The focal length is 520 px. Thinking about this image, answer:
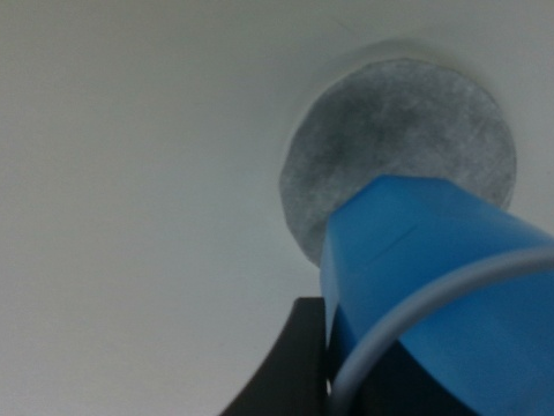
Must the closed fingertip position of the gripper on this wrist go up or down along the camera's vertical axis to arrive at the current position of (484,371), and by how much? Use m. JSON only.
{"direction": "down", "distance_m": 0.026}

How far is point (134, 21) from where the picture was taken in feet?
0.581

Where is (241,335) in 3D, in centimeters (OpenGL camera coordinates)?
(-1.4, -5.1, -21.1)

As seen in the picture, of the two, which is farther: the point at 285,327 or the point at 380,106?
the point at 380,106

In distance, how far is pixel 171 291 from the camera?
206 millimetres

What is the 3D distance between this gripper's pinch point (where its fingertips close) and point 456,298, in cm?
7.3

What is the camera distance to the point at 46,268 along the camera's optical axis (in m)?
0.204

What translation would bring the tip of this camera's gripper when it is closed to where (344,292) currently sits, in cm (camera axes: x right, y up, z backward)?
(1.1, 0.0, -6.0)

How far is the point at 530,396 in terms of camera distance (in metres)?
0.176

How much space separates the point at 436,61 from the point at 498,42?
0.86 inches

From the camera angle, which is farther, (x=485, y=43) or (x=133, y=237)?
(x=133, y=237)

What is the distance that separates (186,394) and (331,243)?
0.298ft

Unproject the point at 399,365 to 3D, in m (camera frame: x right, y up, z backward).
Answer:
(0.020, -0.025, -0.083)

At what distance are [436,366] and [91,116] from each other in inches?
5.68

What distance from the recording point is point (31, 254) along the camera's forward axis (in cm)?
20.3

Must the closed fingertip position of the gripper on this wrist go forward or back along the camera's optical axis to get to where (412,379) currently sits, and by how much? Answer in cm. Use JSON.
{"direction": "back", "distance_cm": 4.0}

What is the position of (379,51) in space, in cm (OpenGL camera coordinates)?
(3.5, 5.3, -17.6)

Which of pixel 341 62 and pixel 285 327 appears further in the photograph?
pixel 341 62

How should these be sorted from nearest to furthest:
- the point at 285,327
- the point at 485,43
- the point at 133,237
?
the point at 285,327 → the point at 485,43 → the point at 133,237

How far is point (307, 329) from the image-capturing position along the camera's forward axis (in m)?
0.097

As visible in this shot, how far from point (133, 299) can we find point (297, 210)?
73mm

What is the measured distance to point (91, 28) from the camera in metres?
0.178

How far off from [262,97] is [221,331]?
3.68 inches

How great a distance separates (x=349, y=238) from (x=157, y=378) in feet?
0.327

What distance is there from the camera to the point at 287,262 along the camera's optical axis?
200mm

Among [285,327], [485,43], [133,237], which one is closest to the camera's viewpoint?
[285,327]

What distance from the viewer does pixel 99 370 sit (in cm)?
21.7
